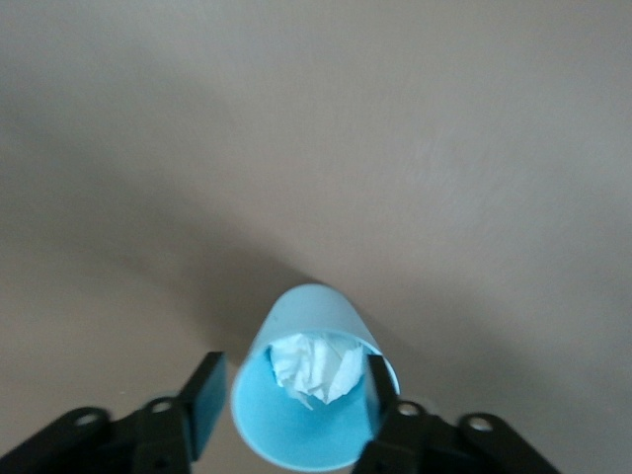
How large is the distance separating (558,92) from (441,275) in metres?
0.124

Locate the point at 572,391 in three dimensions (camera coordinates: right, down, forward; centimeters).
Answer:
(17.6, 10.5, 26.4)

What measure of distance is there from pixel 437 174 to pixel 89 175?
0.671ft

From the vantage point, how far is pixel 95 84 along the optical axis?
0.210 m

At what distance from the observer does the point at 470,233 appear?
0.771ft

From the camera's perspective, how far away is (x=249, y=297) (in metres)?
0.242

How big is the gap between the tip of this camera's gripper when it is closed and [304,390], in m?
0.035

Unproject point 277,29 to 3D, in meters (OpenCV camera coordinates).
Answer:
(-0.022, -0.115, 0.206)

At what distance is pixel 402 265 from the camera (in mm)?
239

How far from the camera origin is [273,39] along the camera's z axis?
20.8cm

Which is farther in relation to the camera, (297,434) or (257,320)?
(257,320)

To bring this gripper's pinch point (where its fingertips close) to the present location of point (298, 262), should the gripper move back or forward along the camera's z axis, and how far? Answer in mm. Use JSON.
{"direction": "forward", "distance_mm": 72}

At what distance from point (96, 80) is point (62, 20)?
0.033 m

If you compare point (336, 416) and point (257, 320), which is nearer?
point (336, 416)

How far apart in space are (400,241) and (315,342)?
8.3 centimetres

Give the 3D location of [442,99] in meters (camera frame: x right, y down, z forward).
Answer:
(0.070, -0.081, 0.217)

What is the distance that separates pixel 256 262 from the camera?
23.7 centimetres

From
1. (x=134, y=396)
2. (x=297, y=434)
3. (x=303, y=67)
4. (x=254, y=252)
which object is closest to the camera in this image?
(x=297, y=434)

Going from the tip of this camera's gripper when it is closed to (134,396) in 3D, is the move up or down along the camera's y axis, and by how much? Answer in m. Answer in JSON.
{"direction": "down", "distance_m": 0.042}

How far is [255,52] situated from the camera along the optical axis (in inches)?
8.22

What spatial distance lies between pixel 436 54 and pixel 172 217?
0.179 metres

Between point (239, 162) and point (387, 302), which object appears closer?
point (239, 162)

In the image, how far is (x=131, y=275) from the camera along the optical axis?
236 millimetres

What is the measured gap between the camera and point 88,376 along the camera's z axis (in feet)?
0.826

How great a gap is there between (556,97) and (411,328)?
16.2cm

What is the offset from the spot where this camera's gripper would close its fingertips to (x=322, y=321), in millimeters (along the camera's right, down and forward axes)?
(12, -26, 11)

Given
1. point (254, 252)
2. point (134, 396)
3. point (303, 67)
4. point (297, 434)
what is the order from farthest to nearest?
point (134, 396) → point (254, 252) → point (303, 67) → point (297, 434)
